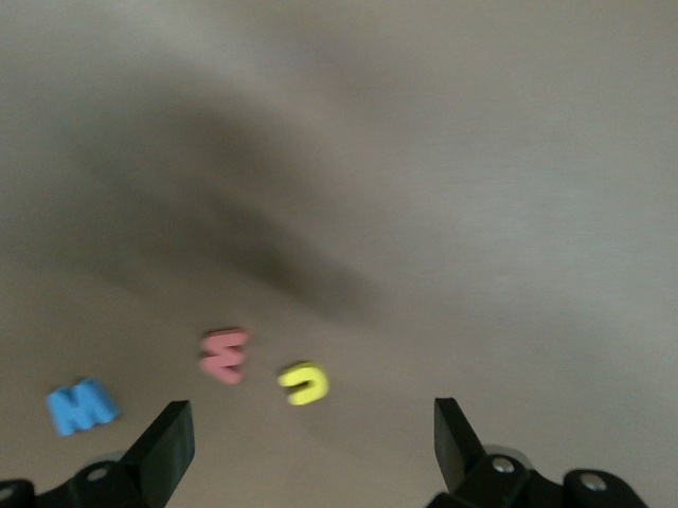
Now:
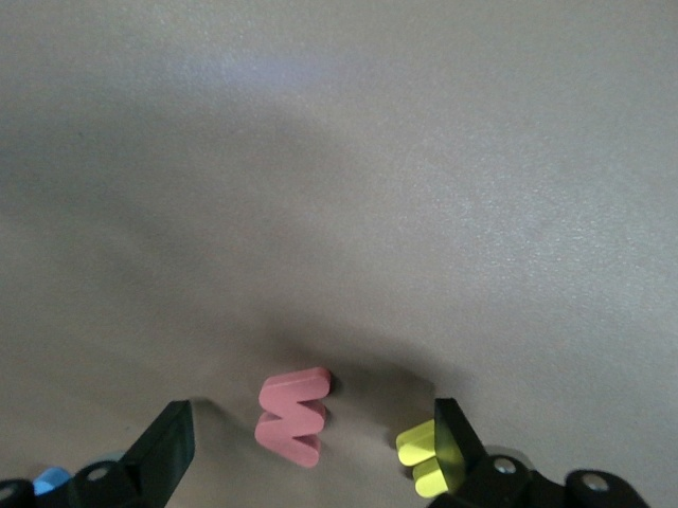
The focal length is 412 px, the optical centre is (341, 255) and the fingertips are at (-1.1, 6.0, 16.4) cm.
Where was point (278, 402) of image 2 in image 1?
[215, 345]
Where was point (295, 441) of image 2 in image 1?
[224, 369]
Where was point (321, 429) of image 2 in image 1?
[241, 362]
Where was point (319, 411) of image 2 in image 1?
[239, 352]
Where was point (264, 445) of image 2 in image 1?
[204, 370]
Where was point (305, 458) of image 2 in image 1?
[231, 379]
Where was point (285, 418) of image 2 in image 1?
[219, 355]
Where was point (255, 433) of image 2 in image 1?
[201, 363]
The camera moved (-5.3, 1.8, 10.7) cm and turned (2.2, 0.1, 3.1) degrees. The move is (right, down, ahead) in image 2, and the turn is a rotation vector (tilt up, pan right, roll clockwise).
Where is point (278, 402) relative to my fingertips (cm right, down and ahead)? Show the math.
Match in image 1: (215, 345)
Lens distortion: small
Corrected for the turn = (215, 345) rotated by (-2.2, -0.1, -3.1) degrees = (219, 369)
Parallax in x = 219 − 278 = -59 px
Pixels from centre = 219 − 341 = -122 px
Depth = (focal length × move right − pixels from centre × move ahead) / parallax = (412 × (-5.3) − (-122) × 10.7) / (-59) = (-2183.6 − (-1305.4)) / (-59) = -878.2 / (-59) = 14.9 cm
Right of the camera = (x − centre x) × depth / focal length = (278 − 341) × 14.9 / 412 = -2.3 cm
Down from the camera = (y − centre y) × depth / focal length = (402 − 255) × 14.9 / 412 = 5.3 cm
From the fingertips = (right, down, depth) − fingertips = (-2.3, 5.3, 14.9) − (-1.1, 6.0, 16.4) = (-1.2, -0.7, -1.5) cm
Would the fingertips close on that exact spot? yes
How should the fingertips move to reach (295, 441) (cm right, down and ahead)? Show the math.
Match in image 1: (224, 369)
Lens distortion: small
Corrected for the turn = (224, 369) rotated by (-2.2, -0.1, -3.1) degrees = (229, 393)
Parallax in x = 229 − 295 = -66 px
Pixels from centre = 229 − 341 = -112 px
Depth = (focal length × move right − pixels from centre × move ahead) / parallax = (412 × (-5.3) − (-112) × 10.7) / (-66) = (-2183.6 − (-1198.4)) / (-66) = -985.2 / (-66) = 14.9 cm
Right of the camera = (x − centre x) × depth / focal length = (295 − 341) × 14.9 / 412 = -1.7 cm
Down from the camera = (y − centre y) × depth / focal length = (441 − 255) × 14.9 / 412 = 6.7 cm
From the fingertips = (right, down, depth) − fingertips = (-1.7, 6.7, 14.9) − (-1.1, 6.0, 16.4) = (-0.6, 0.7, -1.5) cm
Would the fingertips close on that exact spot? yes
